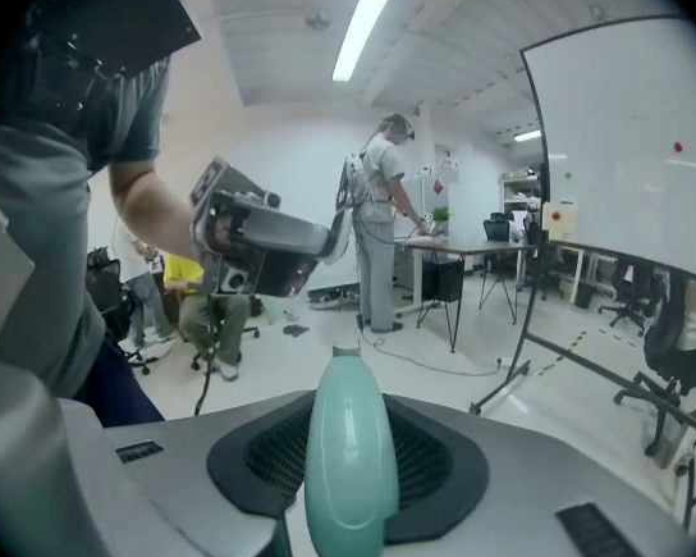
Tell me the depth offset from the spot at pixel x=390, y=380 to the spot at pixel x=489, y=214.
2.65 m
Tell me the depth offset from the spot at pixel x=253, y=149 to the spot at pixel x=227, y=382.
-1.24 m
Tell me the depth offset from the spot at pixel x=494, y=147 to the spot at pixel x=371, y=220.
-2.06 m
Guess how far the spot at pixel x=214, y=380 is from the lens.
1.45 m
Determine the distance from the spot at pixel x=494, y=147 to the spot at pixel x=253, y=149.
5.53 m
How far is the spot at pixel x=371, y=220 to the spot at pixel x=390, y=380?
1.36 m
